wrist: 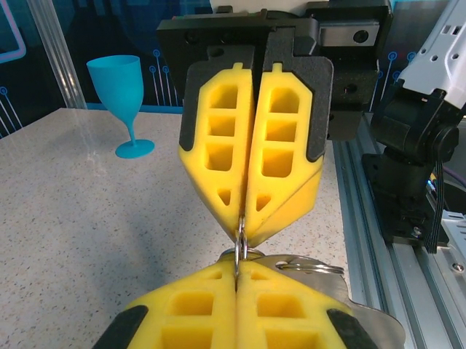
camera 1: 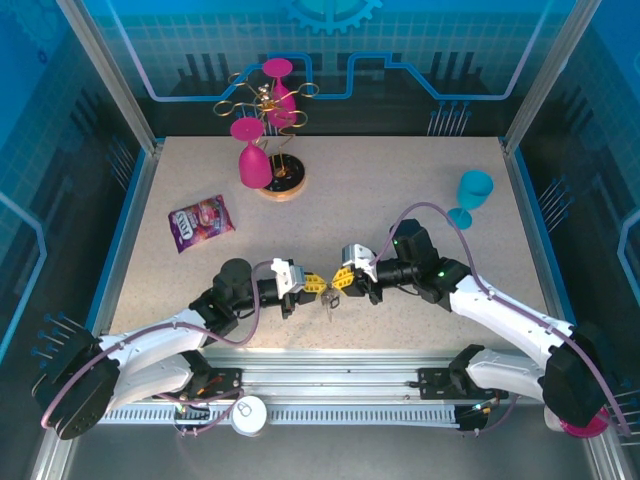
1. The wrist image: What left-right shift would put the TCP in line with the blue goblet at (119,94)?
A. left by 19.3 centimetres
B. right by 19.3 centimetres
A. left by 19.3 centimetres
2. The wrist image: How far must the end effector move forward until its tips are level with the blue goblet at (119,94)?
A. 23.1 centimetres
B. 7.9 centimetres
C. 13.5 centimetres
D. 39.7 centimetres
D. 39.7 centimetres
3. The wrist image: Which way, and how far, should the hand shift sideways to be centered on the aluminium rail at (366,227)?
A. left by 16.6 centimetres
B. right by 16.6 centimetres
B. right by 16.6 centimetres
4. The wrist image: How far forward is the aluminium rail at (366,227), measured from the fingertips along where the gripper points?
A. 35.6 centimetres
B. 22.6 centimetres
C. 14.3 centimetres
B. 22.6 centimetres
